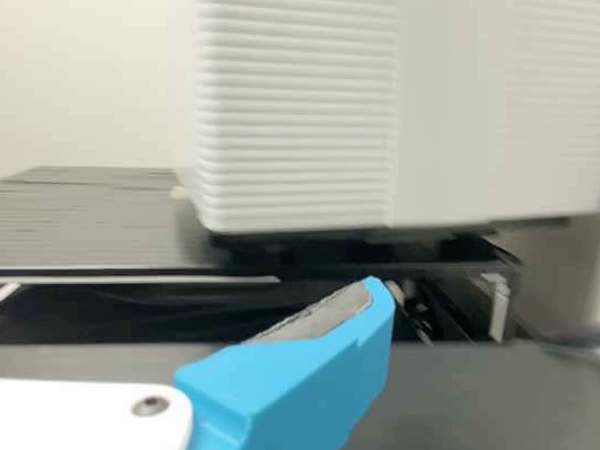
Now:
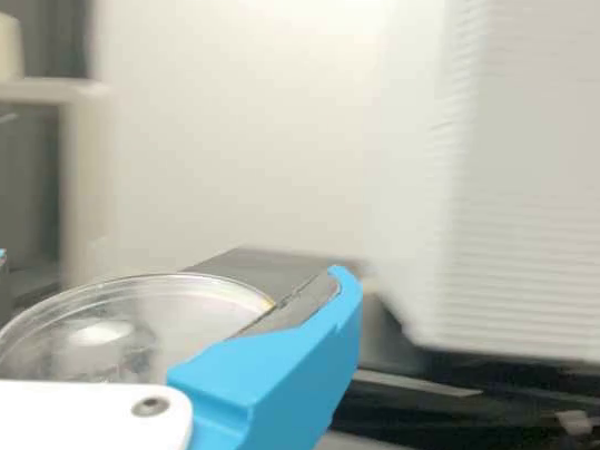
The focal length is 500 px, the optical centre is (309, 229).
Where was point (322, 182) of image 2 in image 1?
[125, 89]
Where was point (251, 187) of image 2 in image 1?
[37, 100]
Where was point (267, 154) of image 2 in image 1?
[52, 58]
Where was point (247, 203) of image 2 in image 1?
[36, 119]
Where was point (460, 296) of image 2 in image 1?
[237, 177]
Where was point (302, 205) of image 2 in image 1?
[105, 118]
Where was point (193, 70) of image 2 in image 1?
out of view
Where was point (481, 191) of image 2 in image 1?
[246, 52]
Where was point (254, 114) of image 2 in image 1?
[27, 8]
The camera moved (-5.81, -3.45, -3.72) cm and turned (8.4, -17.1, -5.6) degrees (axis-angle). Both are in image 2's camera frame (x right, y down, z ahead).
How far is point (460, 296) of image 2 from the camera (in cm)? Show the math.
Same point in image 1: (237, 177)
Lens distortion: small
Corrected for the turn = (237, 177) rotated by (-8.4, 17.1, 5.6) degrees = (389, 251)
Parallax in x = 389 - 460 = -71 px
Pixels from centre = 389 - 309 = 80 px
Depth = (focal length · move right - pixels from centre · move ahead) / parallax = (500 · (-5.81) - 80 · (-3.72)) / (-71) = (-2905 - (-297.6)) / (-71) = -2607.4 / (-71) = 36.7 cm
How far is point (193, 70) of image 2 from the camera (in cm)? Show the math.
Same point in image 1: out of view, so can't triangulate
Depth by eye ≈ 112.7 cm
